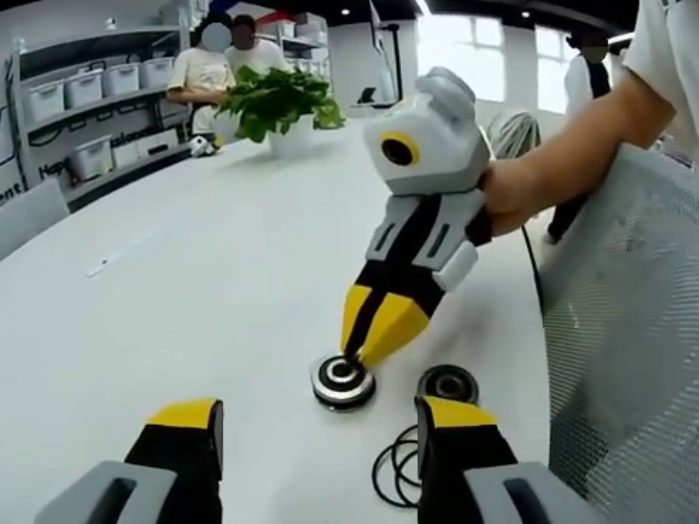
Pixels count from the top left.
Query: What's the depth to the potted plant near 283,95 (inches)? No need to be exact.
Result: 29 in from the camera.
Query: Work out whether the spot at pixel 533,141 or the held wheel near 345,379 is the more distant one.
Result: My answer is the spot at pixel 533,141.
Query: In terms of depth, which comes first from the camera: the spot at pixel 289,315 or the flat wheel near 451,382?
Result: The flat wheel near 451,382.
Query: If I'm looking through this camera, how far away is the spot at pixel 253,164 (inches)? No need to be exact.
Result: 34 in or so.
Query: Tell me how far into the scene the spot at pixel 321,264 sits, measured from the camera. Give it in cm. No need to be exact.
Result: Estimated at 34 cm.
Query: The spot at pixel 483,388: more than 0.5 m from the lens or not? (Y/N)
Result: N
